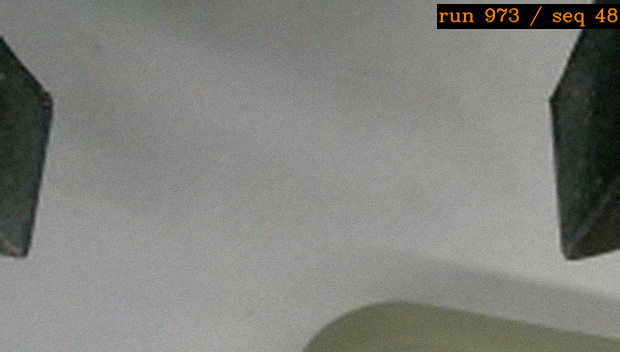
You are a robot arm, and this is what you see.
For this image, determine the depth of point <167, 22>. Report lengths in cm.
13.1 centimetres

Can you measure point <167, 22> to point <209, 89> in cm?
1.4 centimetres

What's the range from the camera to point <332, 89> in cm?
14.0 centimetres

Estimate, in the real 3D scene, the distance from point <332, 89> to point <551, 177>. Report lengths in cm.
5.0 centimetres

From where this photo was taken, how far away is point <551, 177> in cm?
15.5 centimetres

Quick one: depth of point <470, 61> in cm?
14.0 centimetres

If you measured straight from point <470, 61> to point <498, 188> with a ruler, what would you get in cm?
2.9 centimetres

